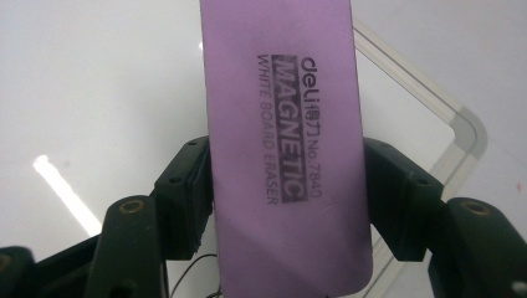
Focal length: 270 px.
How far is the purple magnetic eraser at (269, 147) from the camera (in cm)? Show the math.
Physical size: about 4.3 cm
Edges: (212, 152), (362, 141)
Apparent size = sqrt((362 - 212)^2 + (152 - 141)^2) = 150 px
Distance from the camera = focal length * physical size / apparent size = 270 * 4.3 / 150 = 7.7 cm
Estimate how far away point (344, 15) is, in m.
0.079
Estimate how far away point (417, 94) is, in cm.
16.9
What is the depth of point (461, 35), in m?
0.199
